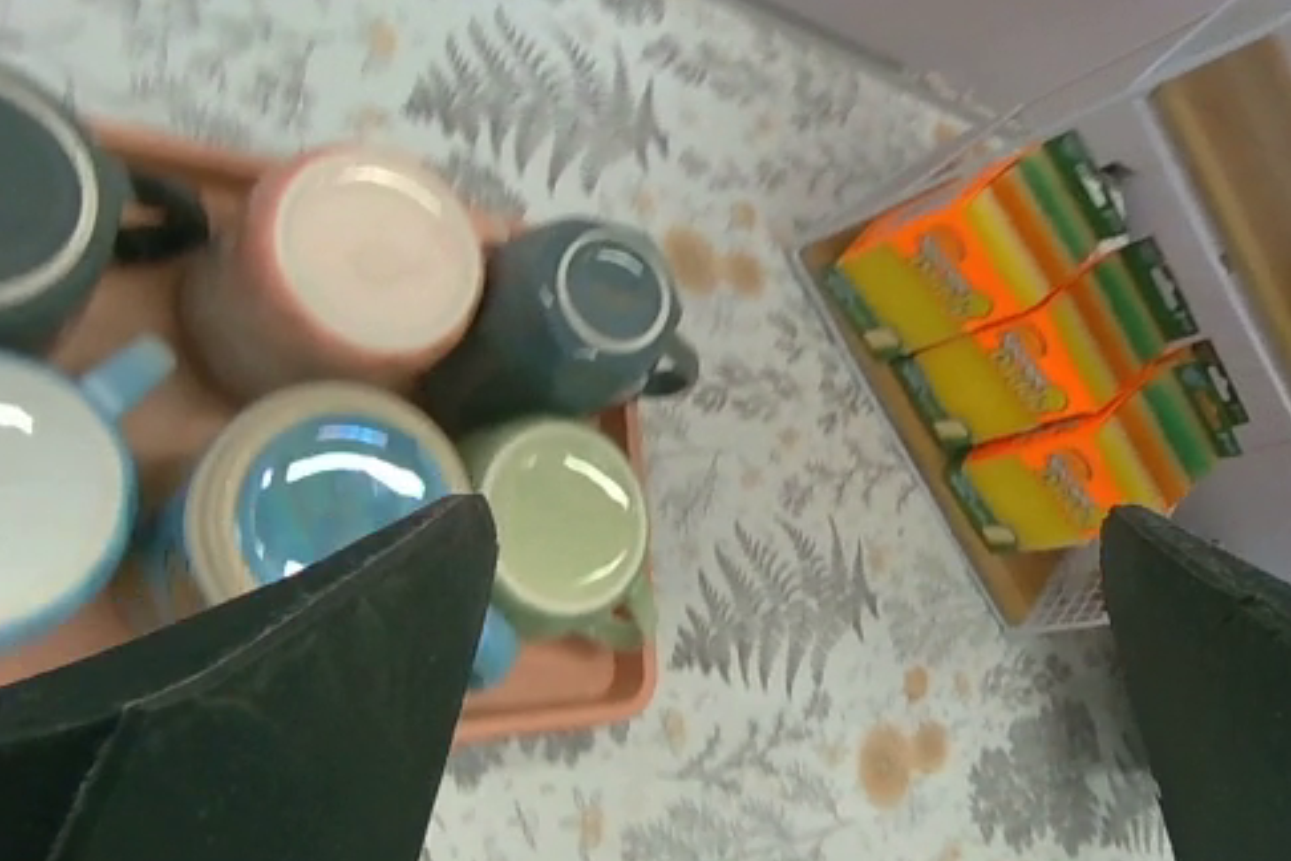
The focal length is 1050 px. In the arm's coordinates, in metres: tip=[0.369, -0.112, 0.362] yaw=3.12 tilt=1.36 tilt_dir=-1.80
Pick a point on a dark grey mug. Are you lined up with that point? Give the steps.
Dark grey mug: at (54, 192)
Where the gripper would land if it went straight down: (166, 708)
Error right in the image ~ -0.084 m
Error up in the image ~ 0.127 m
Image right, in the arm's axes = (cos(yaw), sin(yaw)) = (cos(3.12), sin(3.12)) = (-1.000, 0.022)
Image up, in the arm's axes = (-sin(yaw), cos(yaw)) = (-0.022, -1.000)
Move = error right * image right + error up * image up = -0.084 * (-1.000, 0.022) + 0.127 * (-0.022, -1.000) = (0.081, -0.129) m
Goal = tip + move = (0.369, -0.112) + (0.081, -0.129) = (0.450, -0.241) m
Distance to move = sqrt(0.081**2 + (-0.129)**2) = 0.152 m
Lined up (within 0.02 m)? 0.152 >= 0.02, so no
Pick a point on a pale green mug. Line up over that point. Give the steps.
Pale green mug: at (561, 484)
Where the gripper would land if it went straight down: (166, 708)
Error right in the image ~ 0.089 m
Error up in the image ~ 0.080 m
Image right, in the arm's axes = (cos(yaw), sin(yaw)) = (cos(3.12), sin(3.12)) = (-1.000, 0.022)
Image up, in the arm's axes = (-sin(yaw), cos(yaw)) = (-0.022, -1.000)
Move = error right * image right + error up * image up = 0.089 * (-1.000, 0.022) + 0.080 * (-0.022, -1.000) = (-0.091, -0.078) m
Goal = tip + move = (0.369, -0.112) + (-0.091, -0.078) = (0.278, -0.190) m
Distance to move = sqrt((-0.091)**2 + (-0.078)**2) = 0.120 m
Lined up before moving (within 0.02 m)? 0.120 >= 0.02, so no
